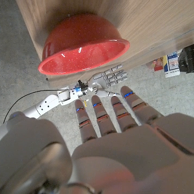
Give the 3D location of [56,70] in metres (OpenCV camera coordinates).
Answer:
(-0.091, -0.054, 0.258)

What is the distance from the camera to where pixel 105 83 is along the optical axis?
65.3 cm

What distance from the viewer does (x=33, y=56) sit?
0.949m

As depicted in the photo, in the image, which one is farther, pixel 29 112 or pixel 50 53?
pixel 29 112

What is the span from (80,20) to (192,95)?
1665mm

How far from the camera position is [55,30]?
0.547 feet

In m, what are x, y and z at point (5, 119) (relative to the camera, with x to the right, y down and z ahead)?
(-0.748, 0.167, 0.863)

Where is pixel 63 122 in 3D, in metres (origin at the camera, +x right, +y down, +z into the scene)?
(-0.305, 0.207, 1.023)

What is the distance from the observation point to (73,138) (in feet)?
3.450

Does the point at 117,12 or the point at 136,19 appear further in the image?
the point at 136,19

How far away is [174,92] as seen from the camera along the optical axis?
4.581ft

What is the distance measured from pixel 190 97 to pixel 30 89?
1.636m

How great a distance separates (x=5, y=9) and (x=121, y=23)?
3.629 ft

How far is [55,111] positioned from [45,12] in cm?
92.8

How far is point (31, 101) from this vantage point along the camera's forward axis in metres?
0.953

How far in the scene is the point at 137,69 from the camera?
4.131 ft

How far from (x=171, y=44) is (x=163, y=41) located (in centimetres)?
12.7

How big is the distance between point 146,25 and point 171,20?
0.059 m

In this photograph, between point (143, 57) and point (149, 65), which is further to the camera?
point (149, 65)

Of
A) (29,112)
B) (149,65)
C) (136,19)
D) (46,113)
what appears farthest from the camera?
(149,65)

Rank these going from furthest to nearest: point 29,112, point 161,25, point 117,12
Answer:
point 29,112, point 161,25, point 117,12

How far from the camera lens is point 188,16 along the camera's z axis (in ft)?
1.021

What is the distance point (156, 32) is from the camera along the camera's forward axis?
0.354m
